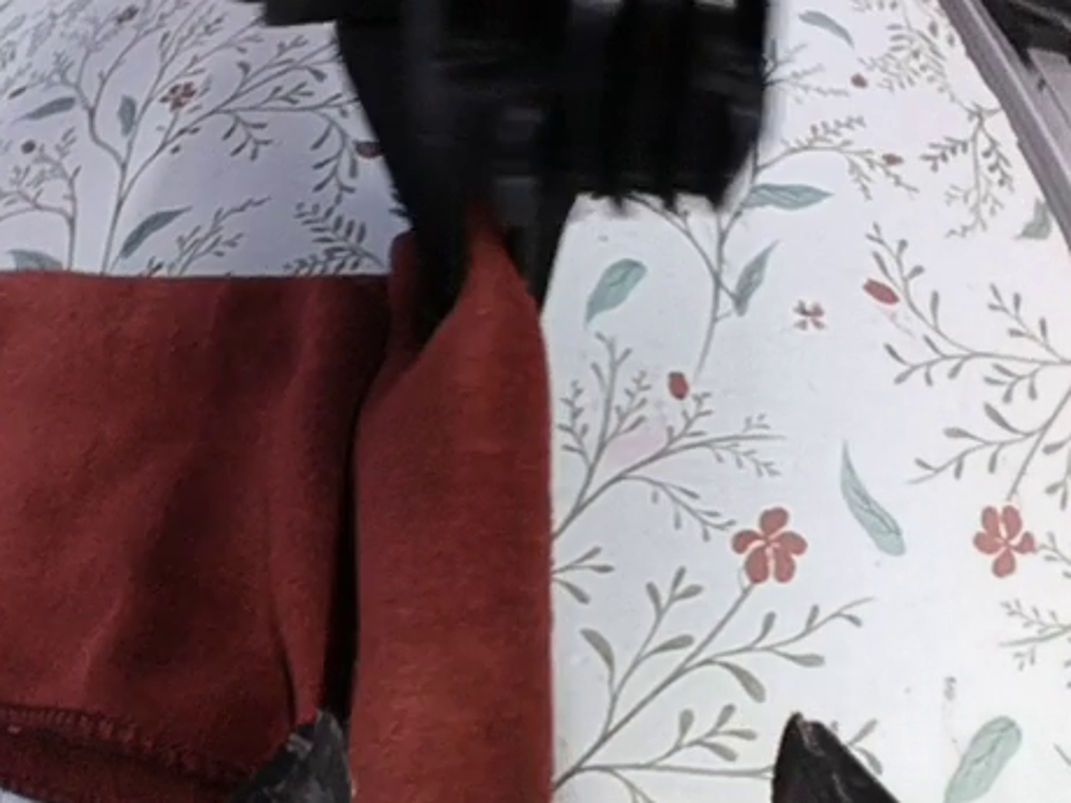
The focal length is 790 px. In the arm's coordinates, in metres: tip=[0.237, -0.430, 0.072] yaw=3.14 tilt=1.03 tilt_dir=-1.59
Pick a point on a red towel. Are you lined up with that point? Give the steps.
Red towel: at (87, 592)
Going straight down, the gripper lands at: (560, 773)
Offset right in the picture ≈ -0.111 m
Offset up in the picture ≈ 0.034 m
Picture right, in the arm's axes = (cos(yaw), sin(yaw)) = (cos(3.14), sin(3.14)) = (-1.000, 0.002)
Picture up, in the arm's axes = (-sin(yaw), cos(yaw)) = (-0.002, -1.000)
Move = offset right · picture right + offset up · picture up = -0.111 · (-1.000, 0.002) + 0.034 · (-0.002, -1.000) = (0.111, -0.034) m
New position = tip + move = (0.237, -0.430) + (0.111, -0.034) = (0.348, -0.464) m
Length of the move = √(0.111² + (-0.034)²) = 0.116 m
Lined up (within 0.02 m)? 0.116 ≥ 0.02, so no
